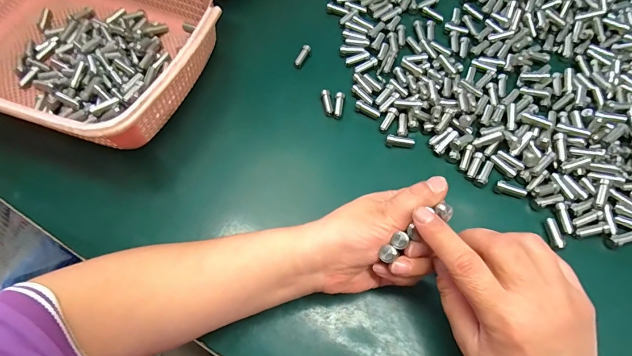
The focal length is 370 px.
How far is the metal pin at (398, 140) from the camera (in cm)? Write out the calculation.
Endpoints: (385, 139), (415, 145)
Actual size ~ 2.9 cm
Apparent size = sqrt((415 - 385)**2 + (145 - 139)**2) = 31 px
Distance from the camera = focal length * actual size / apparent size = 370 * 2.9 / 31 = 34.6 cm
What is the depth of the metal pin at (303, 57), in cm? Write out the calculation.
Endpoints: (309, 45), (296, 67)
Actual size ~ 2.9 cm
Apparent size = sqrt((309 - 296)**2 + (67 - 45)**2) = 26 px
Distance from the camera = focal length * actual size / apparent size = 370 * 2.9 / 26 = 41.3 cm
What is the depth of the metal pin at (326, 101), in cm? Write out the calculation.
Endpoints: (324, 89), (329, 116)
Actual size ~ 2.8 cm
Apparent size = sqrt((329 - 324)**2 + (116 - 89)**2) = 27 px
Distance from the camera = focal length * actual size / apparent size = 370 * 2.8 / 27 = 38.4 cm
